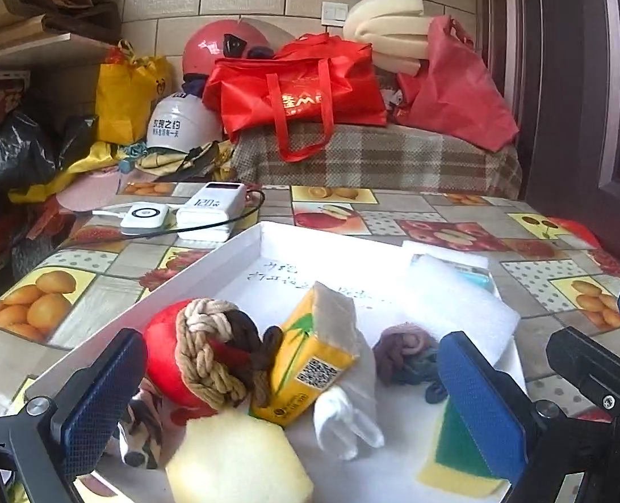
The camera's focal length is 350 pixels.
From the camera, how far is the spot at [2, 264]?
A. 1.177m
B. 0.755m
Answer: B.
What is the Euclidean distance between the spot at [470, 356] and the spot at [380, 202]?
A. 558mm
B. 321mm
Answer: A.
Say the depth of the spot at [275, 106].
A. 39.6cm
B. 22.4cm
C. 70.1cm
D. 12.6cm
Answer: C.
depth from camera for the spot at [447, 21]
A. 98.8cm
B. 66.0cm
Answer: B.
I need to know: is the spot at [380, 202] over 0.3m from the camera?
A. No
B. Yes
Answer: B.
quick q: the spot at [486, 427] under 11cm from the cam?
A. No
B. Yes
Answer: B.
